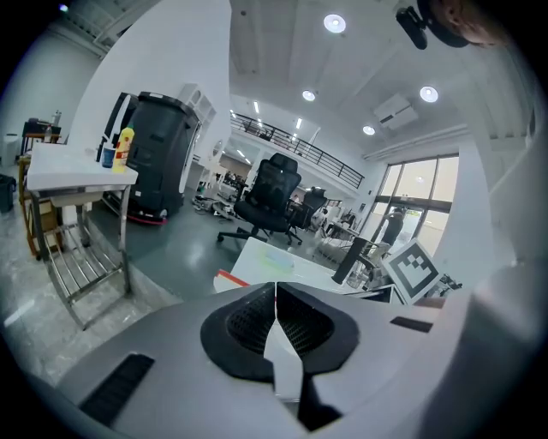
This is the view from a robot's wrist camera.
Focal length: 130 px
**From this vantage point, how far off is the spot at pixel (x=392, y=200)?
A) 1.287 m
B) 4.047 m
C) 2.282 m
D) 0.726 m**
B) 4.047 m

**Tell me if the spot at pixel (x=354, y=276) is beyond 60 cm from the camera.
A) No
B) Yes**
A) No

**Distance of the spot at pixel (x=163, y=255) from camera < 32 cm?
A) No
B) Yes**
A) No

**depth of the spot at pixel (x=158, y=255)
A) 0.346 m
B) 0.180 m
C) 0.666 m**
C) 0.666 m

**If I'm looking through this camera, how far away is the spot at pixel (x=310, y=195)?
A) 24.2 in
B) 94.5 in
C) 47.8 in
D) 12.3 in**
B) 94.5 in

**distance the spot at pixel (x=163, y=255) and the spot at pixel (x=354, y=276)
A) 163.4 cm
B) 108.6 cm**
B) 108.6 cm

